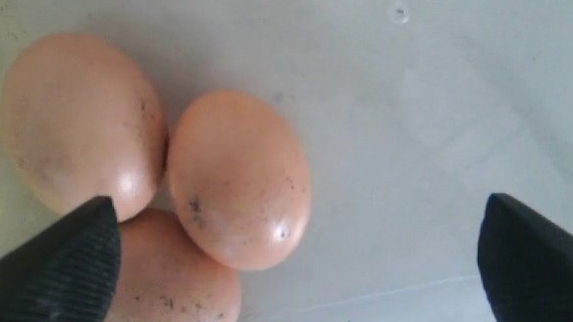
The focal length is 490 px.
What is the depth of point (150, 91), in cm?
14.1
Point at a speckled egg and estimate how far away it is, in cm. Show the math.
Pixel: (238, 180)
Edge pixels: (239, 91), (239, 269)
Apparent size = 269 - 91 = 178 px
True size ≈ 5.2 cm
Distance from the camera = focal length × true size / apparent size = 490 × 5.2 / 178 = 14.3 cm
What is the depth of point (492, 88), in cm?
17.6
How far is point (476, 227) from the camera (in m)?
0.194
